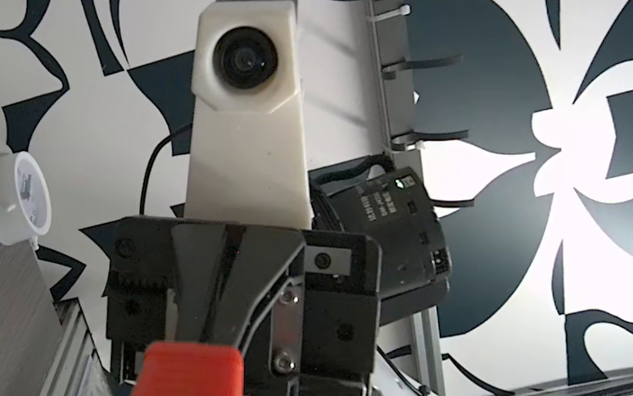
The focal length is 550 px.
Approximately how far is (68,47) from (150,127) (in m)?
0.127

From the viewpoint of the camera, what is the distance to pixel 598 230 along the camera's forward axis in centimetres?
78.4

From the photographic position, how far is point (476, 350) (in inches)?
31.94

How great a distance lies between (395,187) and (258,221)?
98 mm

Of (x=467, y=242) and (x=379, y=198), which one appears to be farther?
(x=467, y=242)

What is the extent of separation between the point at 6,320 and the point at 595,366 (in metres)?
0.757

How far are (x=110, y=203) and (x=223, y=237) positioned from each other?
0.507 metres

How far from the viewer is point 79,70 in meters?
0.594

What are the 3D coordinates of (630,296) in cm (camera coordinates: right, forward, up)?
(37.0, 82.5, -12.0)

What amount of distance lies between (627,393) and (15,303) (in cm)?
78.0

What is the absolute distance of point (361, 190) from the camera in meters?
0.291

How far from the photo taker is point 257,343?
0.184 metres

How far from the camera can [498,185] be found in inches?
29.12

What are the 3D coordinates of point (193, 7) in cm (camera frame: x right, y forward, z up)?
(-13.9, 60.3, 19.6)

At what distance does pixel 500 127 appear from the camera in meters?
0.717

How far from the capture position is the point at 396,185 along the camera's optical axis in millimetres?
293

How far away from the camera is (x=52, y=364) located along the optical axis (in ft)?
1.870

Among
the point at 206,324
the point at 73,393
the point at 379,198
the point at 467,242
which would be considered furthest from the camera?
the point at 467,242

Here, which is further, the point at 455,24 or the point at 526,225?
the point at 526,225

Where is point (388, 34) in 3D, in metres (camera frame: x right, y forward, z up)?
(0.064, 0.631, 0.158)

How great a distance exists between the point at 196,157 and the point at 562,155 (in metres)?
0.623

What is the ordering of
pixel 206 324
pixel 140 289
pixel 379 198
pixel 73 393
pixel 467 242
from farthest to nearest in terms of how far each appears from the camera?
1. pixel 467 242
2. pixel 73 393
3. pixel 379 198
4. pixel 140 289
5. pixel 206 324
